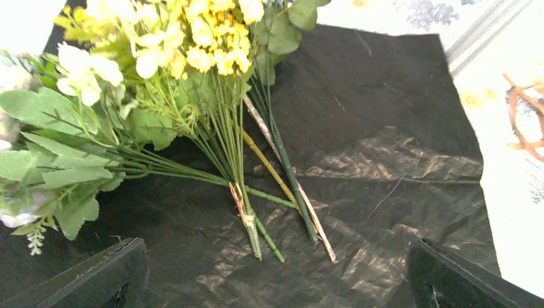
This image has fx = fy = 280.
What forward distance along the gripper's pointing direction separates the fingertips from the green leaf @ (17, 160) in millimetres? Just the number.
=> 93
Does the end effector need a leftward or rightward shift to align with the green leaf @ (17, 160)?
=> left
